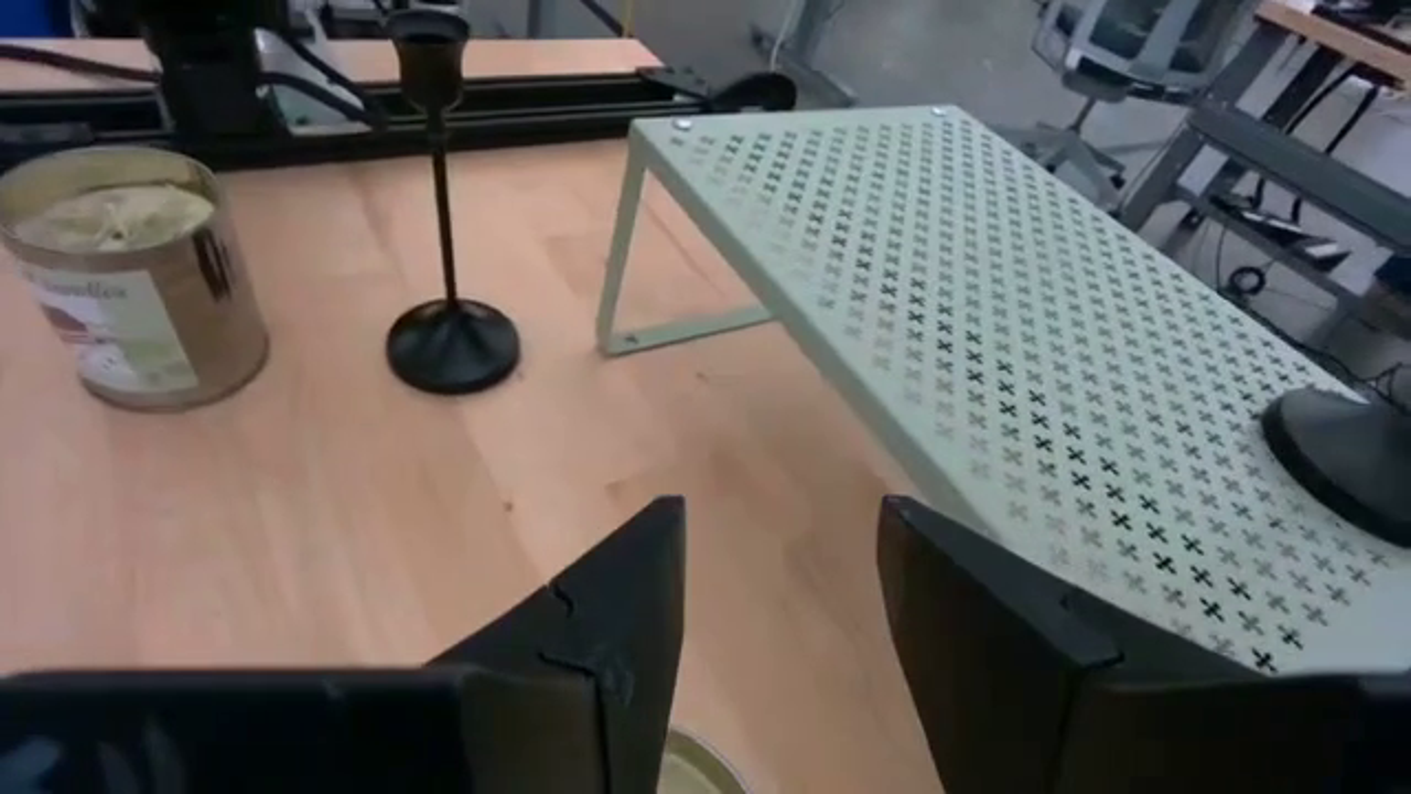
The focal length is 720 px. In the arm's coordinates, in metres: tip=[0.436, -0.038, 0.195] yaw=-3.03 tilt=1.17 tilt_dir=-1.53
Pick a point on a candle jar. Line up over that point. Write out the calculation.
Candle jar: at (115, 219)
Going straight down, the gripper lands at: (681, 772)
Gap right in the image ≈ -0.239 m
Gap up in the image ≈ 0.195 m
Image right, in the arm's axes = (cos(yaw), sin(yaw)) = (cos(-3.03), sin(-3.03)) = (-0.994, -0.111)
Image up, in the arm's axes = (-sin(yaw), cos(yaw)) = (0.111, -0.994)
Move = gap right × image right + gap up × image up = -0.239 × (-0.994, -0.111) + 0.195 × (0.111, -0.994) = (0.259, -0.167) m
Goal = tip + move = (0.436, -0.038) + (0.259, -0.167) = (0.695, -0.205) m
Length of the move = √(0.259² + (-0.167)²) = 0.308 m
Lined up already (within 0.02 m)? 0.308 ≥ 0.02, so no
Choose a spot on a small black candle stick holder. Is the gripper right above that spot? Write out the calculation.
Small black candle stick holder: at (453, 340)
Going straight down, the gripper lands at: (681, 772)
Gap right in the image ≈ -0.115 m
Gap up in the image ≈ 0.220 m
Image right, in the arm's axes = (cos(yaw), sin(yaw)) = (cos(-3.03), sin(-3.03)) = (-0.994, -0.111)
Image up, in the arm's axes = (-sin(yaw), cos(yaw)) = (0.111, -0.994)
Move = gap right × image right + gap up × image up = -0.115 × (-0.994, -0.111) + 0.220 × (0.111, -0.994) = (0.139, -0.206) m
Goal = tip + move = (0.436, -0.038) + (0.139, -0.206) = (0.575, -0.244) m
Length of the move = √(0.139² + (-0.206)²) = 0.249 m
Lined up (within 0.02 m)? 0.249 ≥ 0.02, so no
